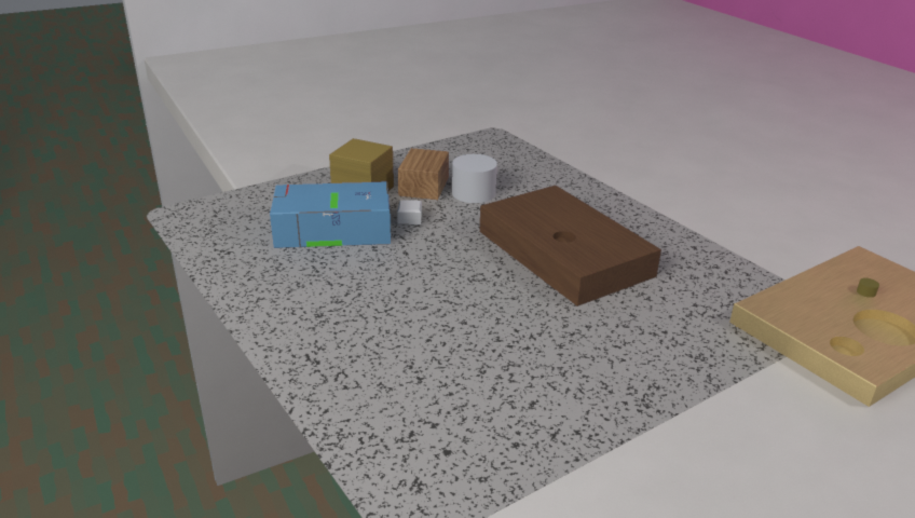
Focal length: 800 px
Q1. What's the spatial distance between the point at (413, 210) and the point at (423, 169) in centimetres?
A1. 5.5 centimetres

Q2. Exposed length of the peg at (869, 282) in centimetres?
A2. 0.8 centimetres

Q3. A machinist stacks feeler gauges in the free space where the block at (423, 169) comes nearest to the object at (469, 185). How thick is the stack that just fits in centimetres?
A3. 0.9 centimetres

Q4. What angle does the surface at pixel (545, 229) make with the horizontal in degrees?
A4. 0 degrees

